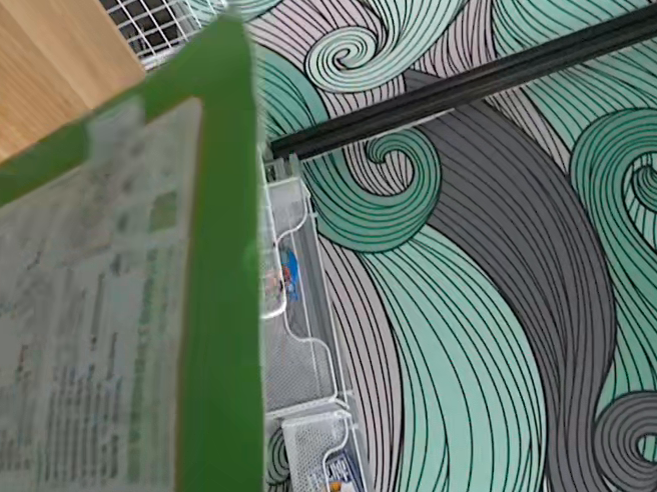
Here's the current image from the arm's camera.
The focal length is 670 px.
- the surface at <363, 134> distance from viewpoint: 93.9 centimetres.
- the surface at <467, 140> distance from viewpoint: 91.7 centimetres.
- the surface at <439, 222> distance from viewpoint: 89.1 centimetres.
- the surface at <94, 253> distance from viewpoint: 13.9 centimetres.
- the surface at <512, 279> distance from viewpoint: 85.1 centimetres.
